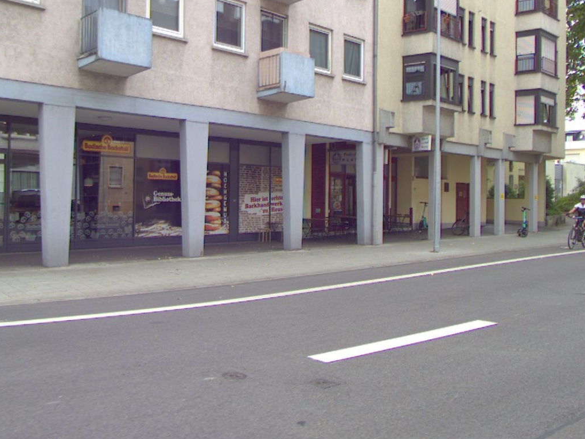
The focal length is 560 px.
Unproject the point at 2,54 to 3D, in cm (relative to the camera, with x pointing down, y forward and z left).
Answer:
(-317, 1041, 580)

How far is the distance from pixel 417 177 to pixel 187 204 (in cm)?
1654

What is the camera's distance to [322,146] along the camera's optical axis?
2278 centimetres

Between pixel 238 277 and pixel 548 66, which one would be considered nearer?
pixel 238 277

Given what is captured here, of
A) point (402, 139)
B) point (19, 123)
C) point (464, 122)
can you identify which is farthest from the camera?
point (464, 122)

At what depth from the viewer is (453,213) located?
3042 cm

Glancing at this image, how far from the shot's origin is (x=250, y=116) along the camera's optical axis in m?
15.7

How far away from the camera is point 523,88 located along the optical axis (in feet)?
91.6

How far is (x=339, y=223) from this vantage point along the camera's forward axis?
23755 millimetres

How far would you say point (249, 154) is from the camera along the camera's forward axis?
19.7 metres

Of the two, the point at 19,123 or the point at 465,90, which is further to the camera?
the point at 465,90

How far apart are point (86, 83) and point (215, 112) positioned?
3806 mm

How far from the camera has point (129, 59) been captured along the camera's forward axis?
11589mm

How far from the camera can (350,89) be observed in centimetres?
1905

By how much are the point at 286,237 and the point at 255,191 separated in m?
3.57

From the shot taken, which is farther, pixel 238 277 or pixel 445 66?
pixel 445 66

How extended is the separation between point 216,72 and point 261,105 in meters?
1.85

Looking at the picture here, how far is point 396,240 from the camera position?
20200 mm

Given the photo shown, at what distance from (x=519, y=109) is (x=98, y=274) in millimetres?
23197

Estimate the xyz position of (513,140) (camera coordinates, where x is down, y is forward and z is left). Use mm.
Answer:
(-3535, 28095, -9997)

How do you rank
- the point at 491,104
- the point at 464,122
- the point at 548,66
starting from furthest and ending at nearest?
the point at 548,66 → the point at 491,104 → the point at 464,122

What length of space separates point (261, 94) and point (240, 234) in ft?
17.8

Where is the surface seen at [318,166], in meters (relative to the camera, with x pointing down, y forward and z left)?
(-2.01, 22.65, -0.95)
